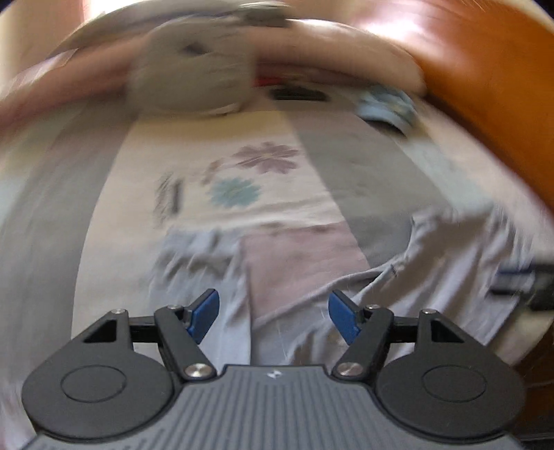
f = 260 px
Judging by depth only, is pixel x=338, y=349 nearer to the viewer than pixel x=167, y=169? Yes.
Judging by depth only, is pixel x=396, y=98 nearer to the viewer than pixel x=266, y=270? No.
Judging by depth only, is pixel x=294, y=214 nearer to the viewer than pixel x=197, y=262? No.
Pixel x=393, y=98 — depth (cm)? 61.4
